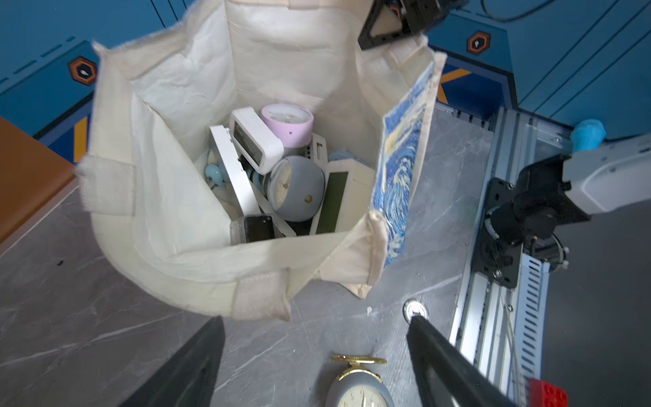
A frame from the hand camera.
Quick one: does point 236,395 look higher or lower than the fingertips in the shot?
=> lower
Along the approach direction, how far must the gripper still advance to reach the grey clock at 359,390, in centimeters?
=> 8.9 centimetres
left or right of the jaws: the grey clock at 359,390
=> right
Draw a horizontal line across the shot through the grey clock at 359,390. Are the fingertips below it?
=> no
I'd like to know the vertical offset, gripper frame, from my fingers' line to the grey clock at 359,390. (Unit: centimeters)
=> down 23.6 centimetres
